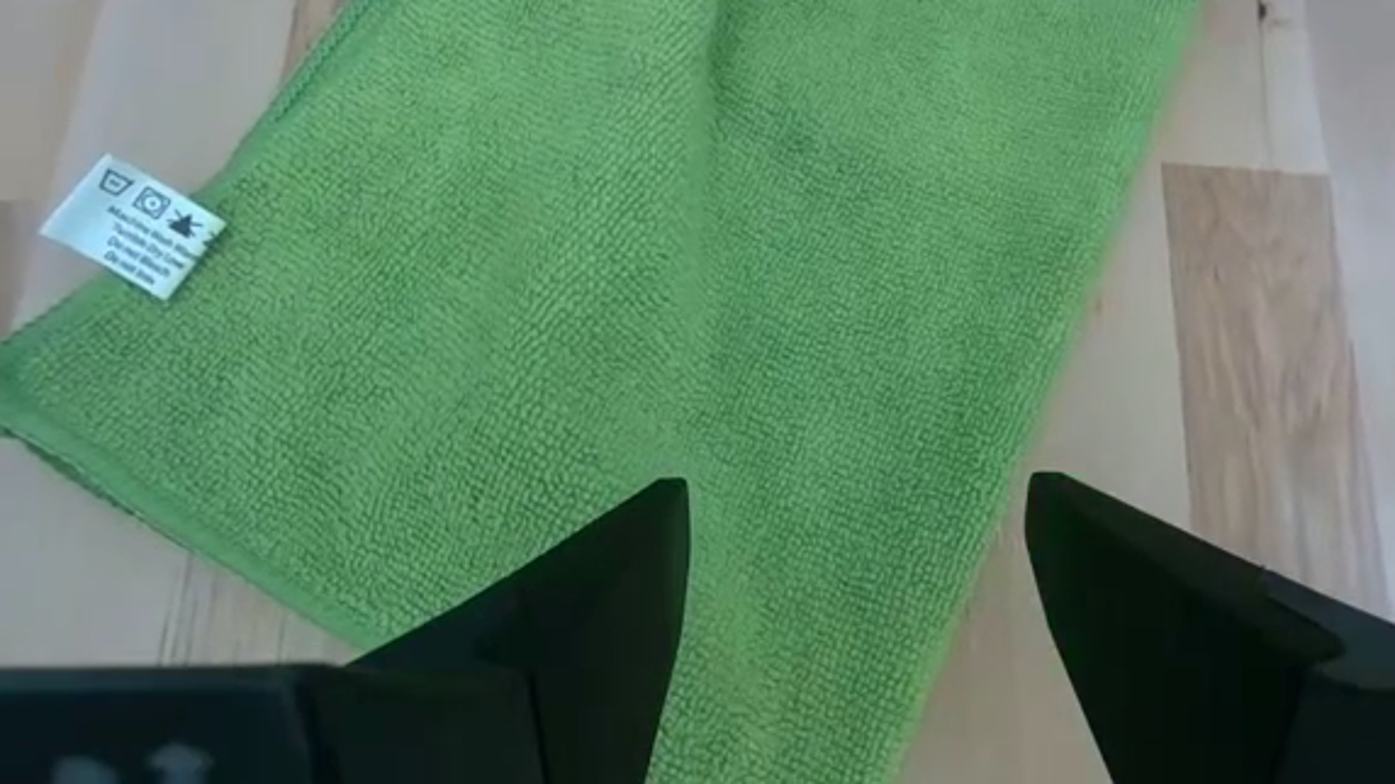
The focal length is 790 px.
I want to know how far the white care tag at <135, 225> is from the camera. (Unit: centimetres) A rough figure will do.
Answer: It's about 17cm away.
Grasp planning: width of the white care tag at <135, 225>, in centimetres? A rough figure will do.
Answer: The white care tag at <135, 225>: about 2cm.
